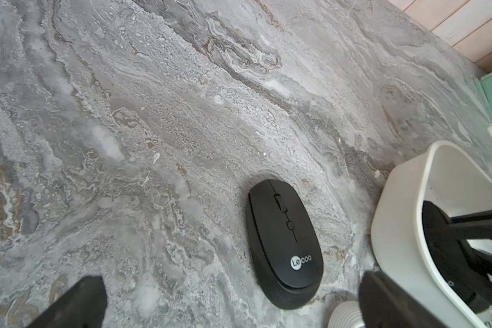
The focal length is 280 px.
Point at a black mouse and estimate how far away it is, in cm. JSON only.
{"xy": [287, 258], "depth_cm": 20.9}
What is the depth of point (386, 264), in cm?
26.0
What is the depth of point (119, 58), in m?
0.249
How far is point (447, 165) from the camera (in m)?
0.315
